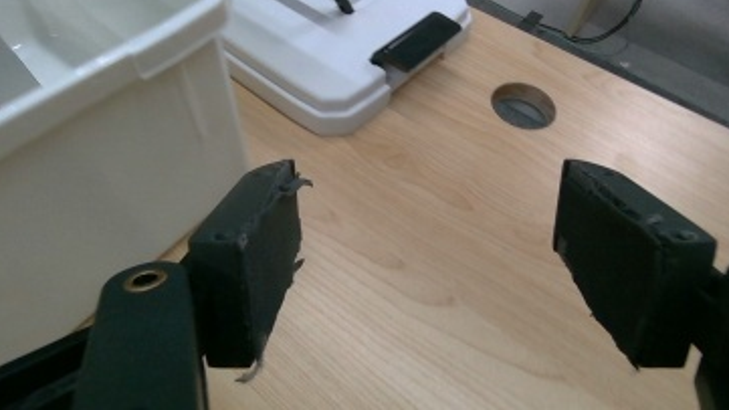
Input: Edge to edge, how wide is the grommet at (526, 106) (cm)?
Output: 5 cm.
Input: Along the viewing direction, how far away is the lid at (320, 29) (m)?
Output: 0.32 m.
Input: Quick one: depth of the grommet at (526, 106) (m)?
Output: 0.33 m.
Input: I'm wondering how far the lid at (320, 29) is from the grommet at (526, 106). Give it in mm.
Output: 162 mm.
